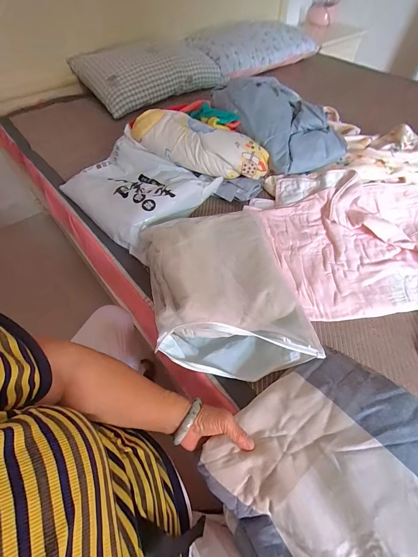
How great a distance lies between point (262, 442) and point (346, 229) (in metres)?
0.552

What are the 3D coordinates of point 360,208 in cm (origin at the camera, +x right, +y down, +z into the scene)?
(39.9, -18.4, 71.8)

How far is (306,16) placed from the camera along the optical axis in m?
1.508

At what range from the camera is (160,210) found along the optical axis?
70.5cm

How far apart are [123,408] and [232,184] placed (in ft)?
2.102

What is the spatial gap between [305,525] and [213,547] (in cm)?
15.1

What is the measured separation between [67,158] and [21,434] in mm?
1107

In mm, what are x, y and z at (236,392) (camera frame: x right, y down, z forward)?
(50, 209, 501)

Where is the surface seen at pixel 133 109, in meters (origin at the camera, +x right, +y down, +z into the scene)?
(-0.311, -0.696, 1.121)

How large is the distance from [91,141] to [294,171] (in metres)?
0.779

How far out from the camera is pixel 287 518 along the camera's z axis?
357mm

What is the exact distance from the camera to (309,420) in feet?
1.354

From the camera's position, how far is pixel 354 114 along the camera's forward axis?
1623 mm

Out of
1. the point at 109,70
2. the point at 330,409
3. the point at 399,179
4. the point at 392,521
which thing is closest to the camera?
the point at 392,521

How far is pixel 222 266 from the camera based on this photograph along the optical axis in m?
0.537

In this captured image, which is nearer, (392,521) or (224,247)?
(392,521)

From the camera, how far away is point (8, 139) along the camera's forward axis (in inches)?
39.42

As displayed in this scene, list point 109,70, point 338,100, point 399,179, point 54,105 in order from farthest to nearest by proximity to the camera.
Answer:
point 338,100
point 54,105
point 109,70
point 399,179

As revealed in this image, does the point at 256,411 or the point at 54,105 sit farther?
the point at 54,105

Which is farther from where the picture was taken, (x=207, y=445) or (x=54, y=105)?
(x=54, y=105)

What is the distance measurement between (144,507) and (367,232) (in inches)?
28.57

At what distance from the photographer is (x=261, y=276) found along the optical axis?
53.2 centimetres

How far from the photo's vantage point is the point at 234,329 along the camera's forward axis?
1.262 feet
